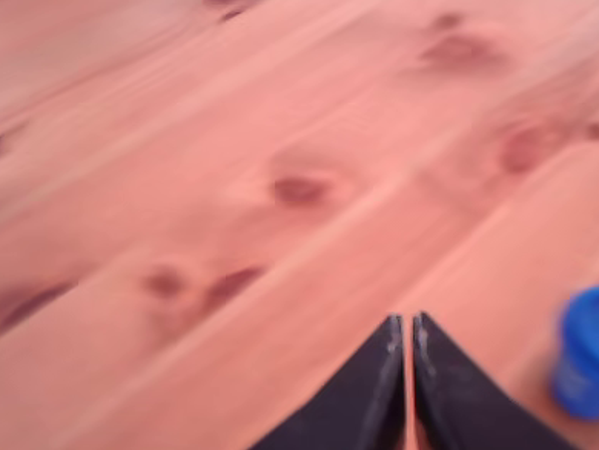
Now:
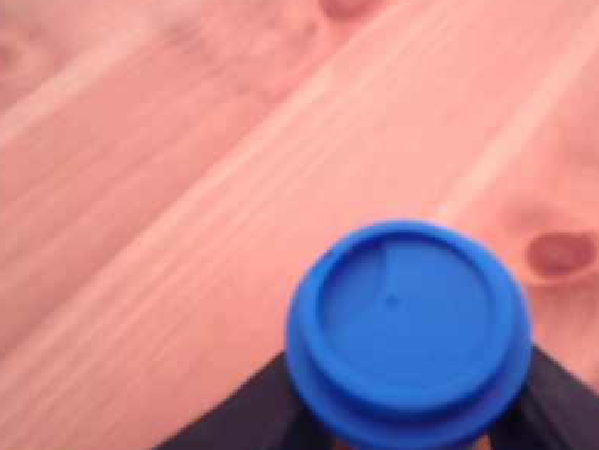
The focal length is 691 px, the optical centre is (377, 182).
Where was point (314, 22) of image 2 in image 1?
[499, 173]
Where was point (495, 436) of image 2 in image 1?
on the gripper
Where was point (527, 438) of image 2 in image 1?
on the gripper
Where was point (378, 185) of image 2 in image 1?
[542, 267]
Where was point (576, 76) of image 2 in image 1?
out of view
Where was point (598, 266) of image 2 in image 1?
out of view
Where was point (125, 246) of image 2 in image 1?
[410, 288]
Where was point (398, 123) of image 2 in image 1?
[551, 234]
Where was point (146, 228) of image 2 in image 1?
[419, 280]
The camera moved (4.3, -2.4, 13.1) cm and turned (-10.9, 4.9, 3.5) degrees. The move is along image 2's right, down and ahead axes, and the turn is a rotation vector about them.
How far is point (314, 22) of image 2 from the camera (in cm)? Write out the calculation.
Same point in image 1: (499, 173)
Lens distortion: small
With the camera's turn undone = (499, 173) rotated by (10.9, -4.9, -3.5) degrees = (436, 35)
Disparity in x = 436 − 314 = 122 px
Pixels from centre = 436 − 377 = 59 px
Depth = (focal length × move right − pixels from centre × move ahead) / disparity = (691 × 4.3 − 59 × 13.1) / 122 = (2971.3 − 772.9) / 122 = 2198.4 / 122 = 18.0 cm
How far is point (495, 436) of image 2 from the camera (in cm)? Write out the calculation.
Same point in image 1: it moves with the camera, so can't triangulate
Depth ≈ 11.0 cm
